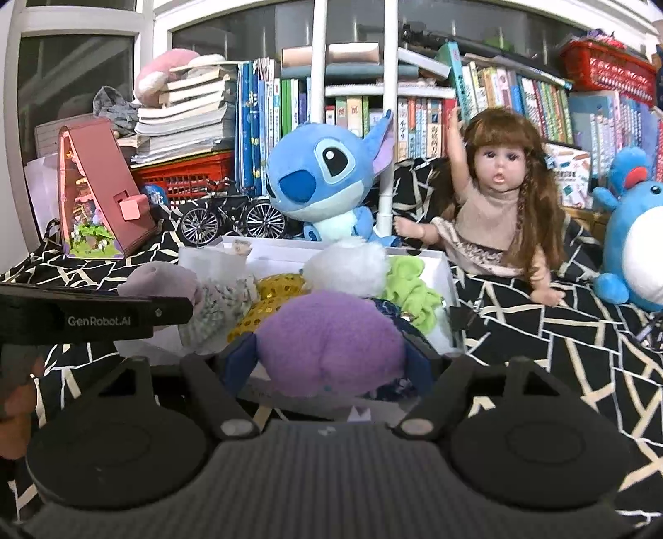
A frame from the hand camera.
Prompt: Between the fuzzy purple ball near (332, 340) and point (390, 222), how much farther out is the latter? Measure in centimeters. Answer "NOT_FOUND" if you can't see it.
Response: 31.1 centimetres

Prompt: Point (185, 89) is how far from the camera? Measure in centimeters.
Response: 46.1 centimetres

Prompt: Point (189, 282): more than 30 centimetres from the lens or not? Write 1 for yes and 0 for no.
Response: 0

